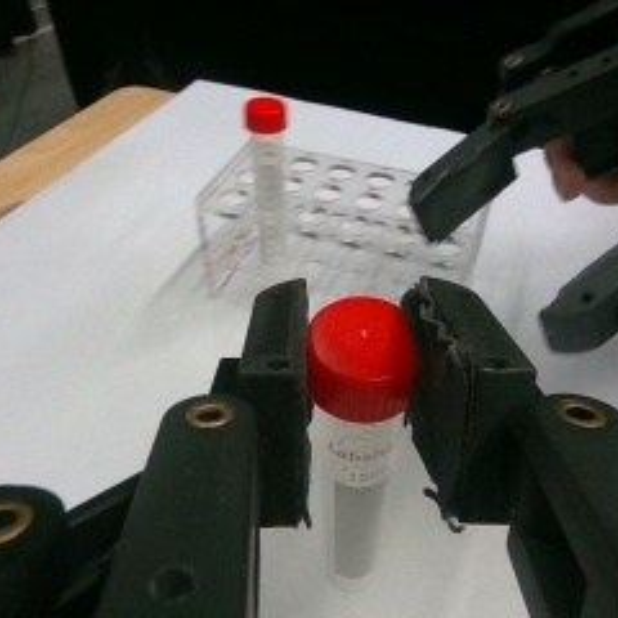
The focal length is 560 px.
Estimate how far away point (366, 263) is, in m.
0.298
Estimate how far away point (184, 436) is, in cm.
6.5
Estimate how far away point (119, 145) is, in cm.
49.7
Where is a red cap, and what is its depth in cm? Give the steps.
Pixel: (364, 361)
Edge pixels: (363, 297), (363, 421)
Size in pixels = 421 - 297 = 124 px
Physical size ≈ 2.0 cm
Depth = focal length * physical size / size in pixels = 560 * 2.0 / 124 = 9.0 cm
